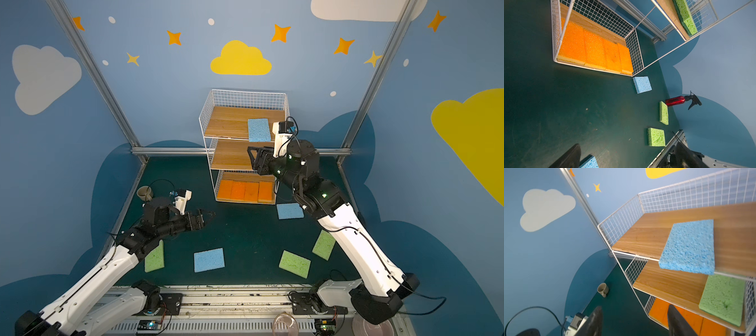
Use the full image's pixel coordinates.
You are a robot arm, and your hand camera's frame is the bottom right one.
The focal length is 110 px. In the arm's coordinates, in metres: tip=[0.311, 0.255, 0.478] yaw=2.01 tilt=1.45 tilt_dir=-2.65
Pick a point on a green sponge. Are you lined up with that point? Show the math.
Green sponge: pixel (723, 298)
Spot straight below the gripper: (650, 335)
Error right in the picture ≈ 0.138 m
Error up in the picture ≈ 0.087 m
Picture right, in the arm's axes = (cos(yaw), sin(yaw)) = (cos(2.01), sin(2.01)) = (-0.425, 0.905)
Picture up, in the arm's axes = (-sin(yaw), cos(yaw)) = (-0.905, -0.425)
Move = error right × picture right + error up × picture up = 0.138 × (-0.425, 0.905) + 0.087 × (-0.905, -0.425) = (-0.137, 0.088) m
Goal = tip + move = (0.311, 0.255) + (-0.137, 0.088) = (0.174, 0.343) m
Distance to move = √((-0.137)² + 0.088²) = 0.163 m
Lined up (within 0.02 m)? 0.163 ≥ 0.02, so no
